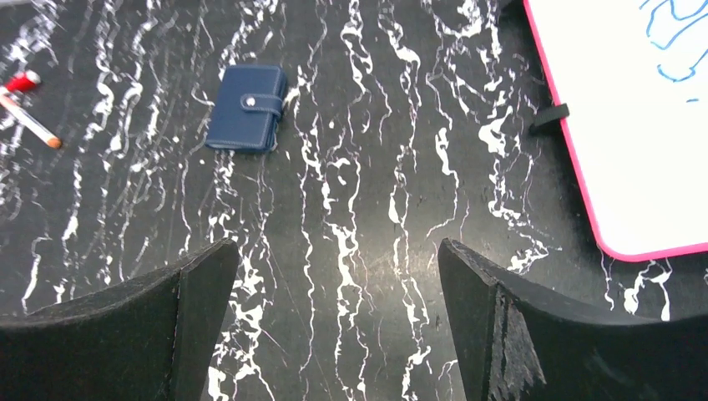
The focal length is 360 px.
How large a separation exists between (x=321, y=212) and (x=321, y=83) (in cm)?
15.8

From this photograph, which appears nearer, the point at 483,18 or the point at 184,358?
the point at 184,358

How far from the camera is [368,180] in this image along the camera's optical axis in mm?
382

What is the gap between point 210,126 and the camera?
1.332 feet

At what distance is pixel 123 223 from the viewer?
0.406 metres

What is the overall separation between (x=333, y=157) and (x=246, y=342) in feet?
0.680

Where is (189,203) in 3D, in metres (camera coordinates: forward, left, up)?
(0.402, 0.184, 0.001)

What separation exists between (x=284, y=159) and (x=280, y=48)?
0.151 meters

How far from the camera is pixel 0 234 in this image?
1.390 ft

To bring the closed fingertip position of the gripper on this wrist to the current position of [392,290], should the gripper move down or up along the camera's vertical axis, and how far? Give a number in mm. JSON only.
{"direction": "down", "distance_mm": 65}

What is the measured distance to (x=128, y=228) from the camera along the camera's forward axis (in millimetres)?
404

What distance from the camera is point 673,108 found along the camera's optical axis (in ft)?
0.897

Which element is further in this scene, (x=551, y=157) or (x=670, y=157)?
(x=551, y=157)

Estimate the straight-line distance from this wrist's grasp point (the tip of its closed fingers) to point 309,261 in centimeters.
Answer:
22.4

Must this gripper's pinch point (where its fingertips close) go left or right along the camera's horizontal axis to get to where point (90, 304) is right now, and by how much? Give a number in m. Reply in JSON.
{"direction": "left", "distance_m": 0.052}

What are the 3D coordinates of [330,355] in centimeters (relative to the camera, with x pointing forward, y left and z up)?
(33.8, 2.3, -14.1)

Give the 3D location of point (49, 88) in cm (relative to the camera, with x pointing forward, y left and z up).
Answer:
(47.9, 40.9, 15.5)

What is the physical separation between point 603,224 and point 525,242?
6.5 centimetres

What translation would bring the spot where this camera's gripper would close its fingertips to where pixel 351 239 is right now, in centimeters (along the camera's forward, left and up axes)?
(21.7, -0.5, -1.8)

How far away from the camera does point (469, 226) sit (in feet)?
1.163

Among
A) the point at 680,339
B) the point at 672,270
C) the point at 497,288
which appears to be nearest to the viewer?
the point at 680,339

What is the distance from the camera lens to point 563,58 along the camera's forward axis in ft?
1.148

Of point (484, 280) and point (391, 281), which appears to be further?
point (391, 281)

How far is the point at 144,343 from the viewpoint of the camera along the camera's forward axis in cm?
8.2

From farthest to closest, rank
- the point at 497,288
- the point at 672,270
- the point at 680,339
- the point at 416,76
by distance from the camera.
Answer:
the point at 416,76 → the point at 672,270 → the point at 497,288 → the point at 680,339

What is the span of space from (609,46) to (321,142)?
285mm

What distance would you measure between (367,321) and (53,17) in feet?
2.006
